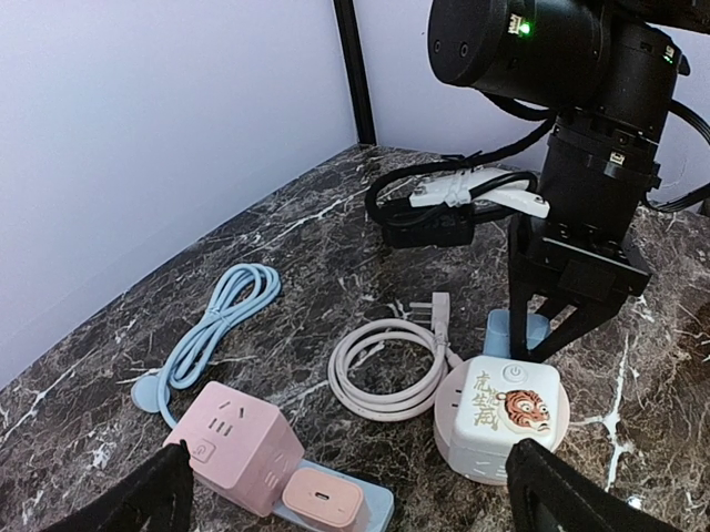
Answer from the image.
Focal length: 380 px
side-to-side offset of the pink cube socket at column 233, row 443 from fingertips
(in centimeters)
left: 6.7 cm

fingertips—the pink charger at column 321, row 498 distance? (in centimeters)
around 11.1 cm

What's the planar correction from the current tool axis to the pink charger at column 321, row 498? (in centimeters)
left: 1.6 cm and down: 9.8 cm

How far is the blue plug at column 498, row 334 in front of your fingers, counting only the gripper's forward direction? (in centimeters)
around 13.2 cm

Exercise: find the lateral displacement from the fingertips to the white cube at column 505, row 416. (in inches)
right: 3.2 in

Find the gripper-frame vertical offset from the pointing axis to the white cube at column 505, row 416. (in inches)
down: 2.2 in

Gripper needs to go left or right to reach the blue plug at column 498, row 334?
right

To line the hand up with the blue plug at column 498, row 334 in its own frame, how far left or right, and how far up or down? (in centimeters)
right: 9.6 cm and down: 4.7 cm

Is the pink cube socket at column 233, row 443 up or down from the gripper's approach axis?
down

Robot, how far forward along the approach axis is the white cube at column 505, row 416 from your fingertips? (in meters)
around 0.068 m

